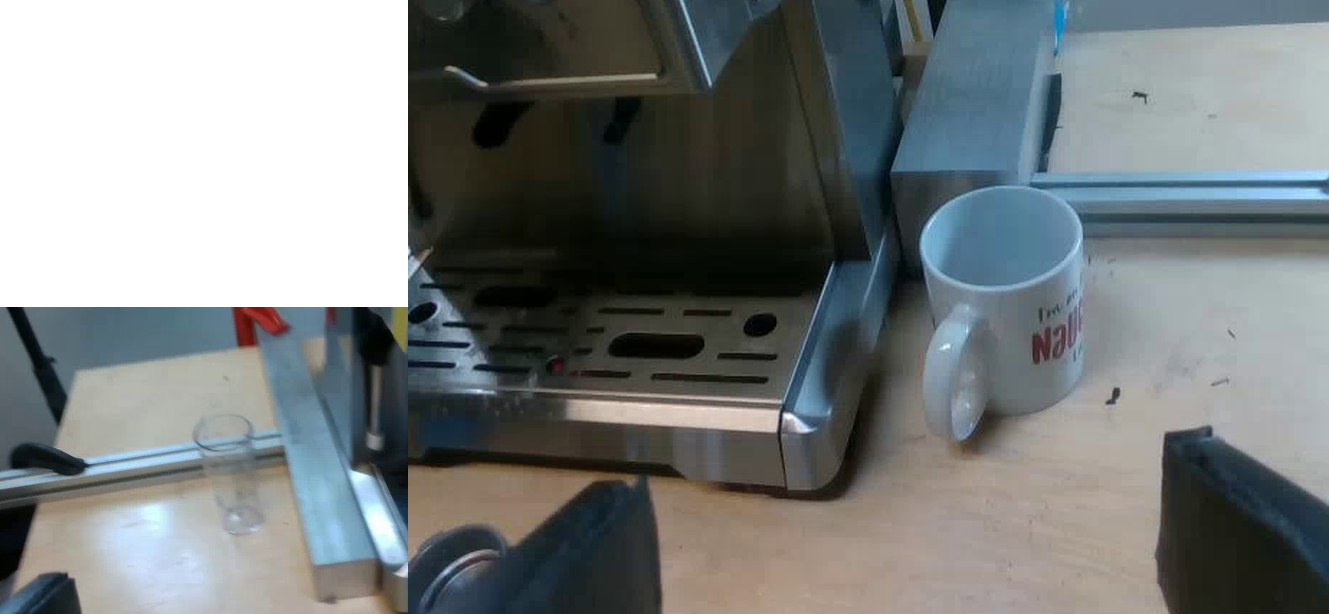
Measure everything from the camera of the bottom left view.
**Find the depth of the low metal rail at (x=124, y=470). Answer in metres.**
Approximately 0.565m.

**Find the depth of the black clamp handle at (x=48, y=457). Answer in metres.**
Approximately 0.564m.

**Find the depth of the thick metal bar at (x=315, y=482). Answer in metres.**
Approximately 0.482m.

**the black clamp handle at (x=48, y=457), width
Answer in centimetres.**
Looks like 2.5cm.

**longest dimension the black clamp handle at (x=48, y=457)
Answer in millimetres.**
around 88mm

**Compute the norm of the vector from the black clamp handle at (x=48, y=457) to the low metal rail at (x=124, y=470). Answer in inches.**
Looks like 3.3in.

